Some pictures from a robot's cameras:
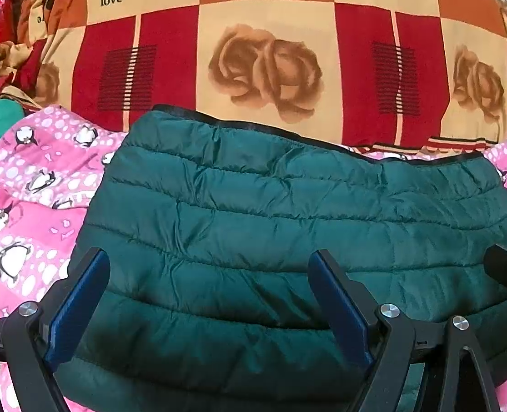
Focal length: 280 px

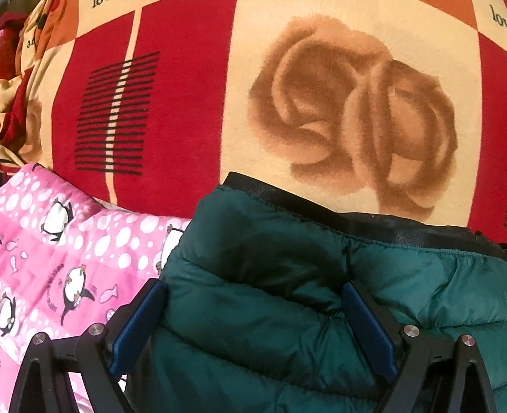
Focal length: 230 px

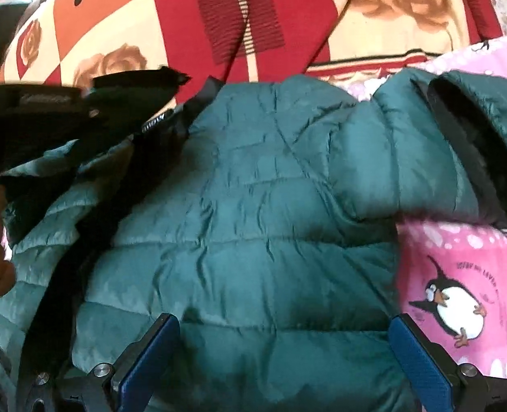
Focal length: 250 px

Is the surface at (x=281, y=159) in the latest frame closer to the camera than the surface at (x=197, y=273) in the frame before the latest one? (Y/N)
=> N
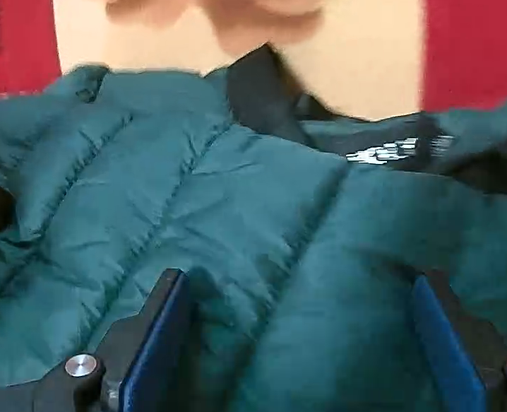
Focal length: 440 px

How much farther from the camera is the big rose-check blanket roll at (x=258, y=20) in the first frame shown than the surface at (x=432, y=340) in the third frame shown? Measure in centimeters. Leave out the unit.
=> 33.1
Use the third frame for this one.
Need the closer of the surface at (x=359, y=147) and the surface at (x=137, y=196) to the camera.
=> surface at (x=359, y=147)
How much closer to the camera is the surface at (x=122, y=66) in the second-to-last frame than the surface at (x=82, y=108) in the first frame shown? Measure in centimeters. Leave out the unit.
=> 12.0
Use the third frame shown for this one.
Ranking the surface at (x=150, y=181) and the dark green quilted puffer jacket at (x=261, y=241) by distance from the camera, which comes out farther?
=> surface at (x=150, y=181)
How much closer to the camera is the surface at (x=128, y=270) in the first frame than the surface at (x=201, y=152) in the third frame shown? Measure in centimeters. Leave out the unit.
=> 7.5
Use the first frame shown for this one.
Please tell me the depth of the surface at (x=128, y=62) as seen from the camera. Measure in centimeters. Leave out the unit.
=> 45.1
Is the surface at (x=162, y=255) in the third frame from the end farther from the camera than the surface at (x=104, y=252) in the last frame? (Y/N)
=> Y
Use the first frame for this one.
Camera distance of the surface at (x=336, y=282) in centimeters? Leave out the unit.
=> 9.7
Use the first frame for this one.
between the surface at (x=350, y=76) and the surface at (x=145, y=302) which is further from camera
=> surface at (x=350, y=76)
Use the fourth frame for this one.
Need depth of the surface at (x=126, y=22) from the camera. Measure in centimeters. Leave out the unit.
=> 25.7
